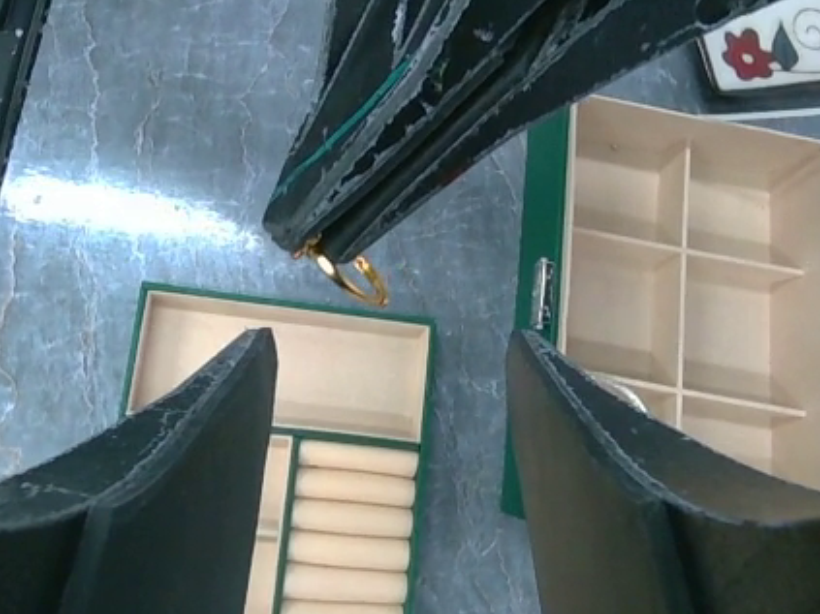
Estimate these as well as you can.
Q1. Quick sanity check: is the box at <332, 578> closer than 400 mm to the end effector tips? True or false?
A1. true

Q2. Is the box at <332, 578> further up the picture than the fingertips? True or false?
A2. false

